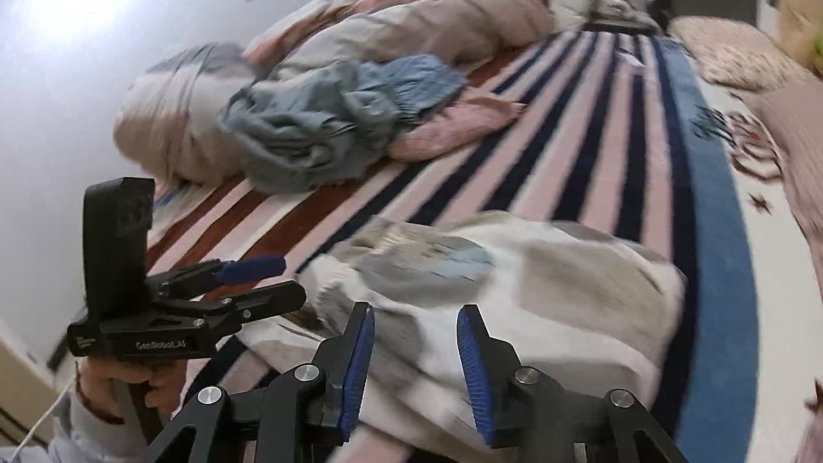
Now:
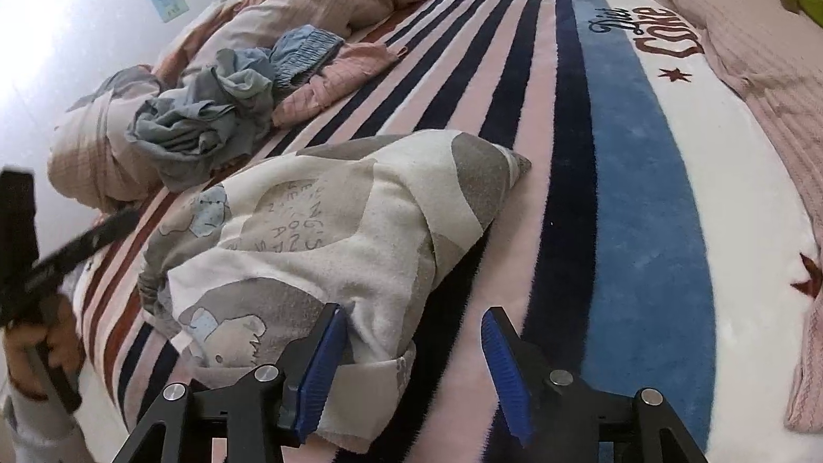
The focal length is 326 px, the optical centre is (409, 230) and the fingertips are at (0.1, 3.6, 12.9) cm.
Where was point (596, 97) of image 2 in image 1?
[703, 218]
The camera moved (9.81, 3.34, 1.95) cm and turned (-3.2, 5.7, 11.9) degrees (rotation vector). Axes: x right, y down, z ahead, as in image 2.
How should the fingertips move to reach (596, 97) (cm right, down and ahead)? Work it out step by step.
Match in image 1: (703, 218)
Lens distortion: large, but it has little effect on this depth
Corrected for the turn = (703, 218) rotated by (3.2, -5.7, -11.9) degrees = (641, 148)
Shift in y = 148 − 97 = 51 px
Pixels from centre = 148 − 230 = -82 px
Depth = (focal length × move down − pixels from centre × move ahead) / shift = (326 × 3.34 − (-82) × 1.95) / 51 = (1088.84 − (-159.9)) / 51 = 1248.74 / 51 = 24.5 cm
Right of the camera ≈ 17.2 cm
Down from the camera ≈ -12.2 cm
From the fingertips = (right, down, depth) − fingertips = (17.2, -12.2, 24.5) − (0.1, 3.6, 12.9) = (17.1, -15.8, 11.6) cm
Between the fingers? no
